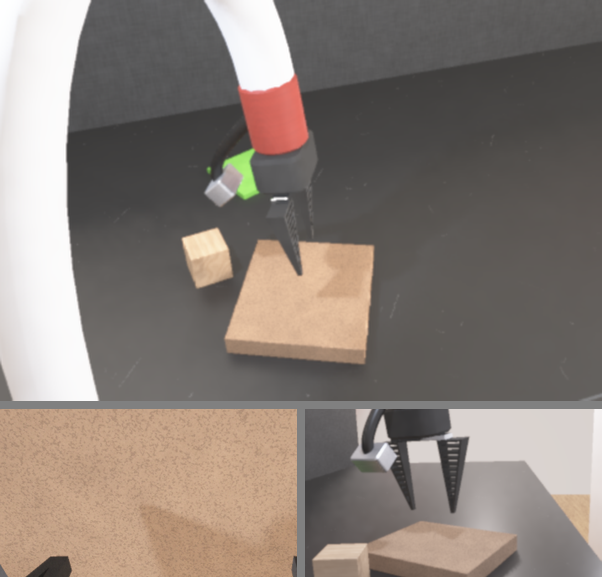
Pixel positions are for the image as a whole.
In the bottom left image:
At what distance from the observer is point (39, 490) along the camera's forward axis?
15.4cm

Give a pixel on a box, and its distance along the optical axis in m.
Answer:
(172,442), 0.129 m

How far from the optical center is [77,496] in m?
0.152

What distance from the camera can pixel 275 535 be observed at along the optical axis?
14.6 centimetres

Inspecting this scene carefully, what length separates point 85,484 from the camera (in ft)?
0.485

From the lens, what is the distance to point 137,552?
0.546 ft

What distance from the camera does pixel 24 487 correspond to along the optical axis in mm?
154

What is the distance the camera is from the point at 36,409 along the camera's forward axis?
5.20 inches

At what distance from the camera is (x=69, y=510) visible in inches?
6.20

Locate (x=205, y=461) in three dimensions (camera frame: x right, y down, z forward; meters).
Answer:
(0.020, -0.011, 0.131)
